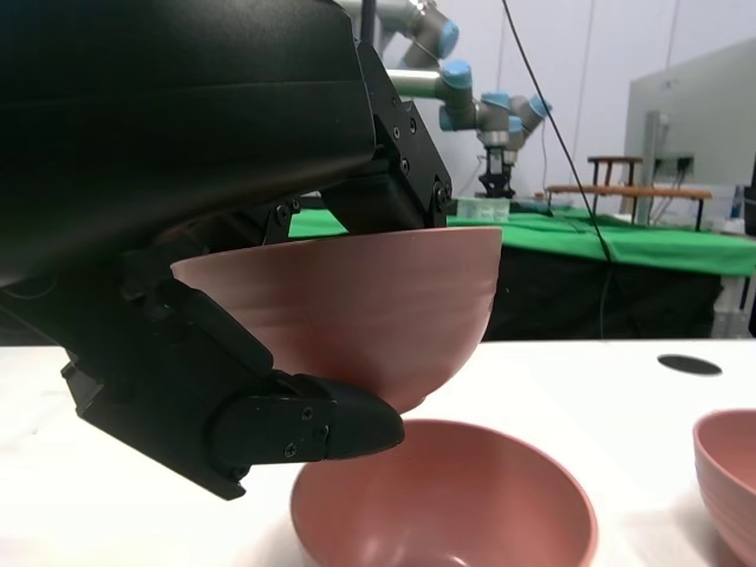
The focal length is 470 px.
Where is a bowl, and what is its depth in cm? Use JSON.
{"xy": [463, 496], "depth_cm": 22.6}
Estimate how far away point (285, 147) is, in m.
0.07
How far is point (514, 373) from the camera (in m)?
0.47
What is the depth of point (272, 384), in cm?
10.6
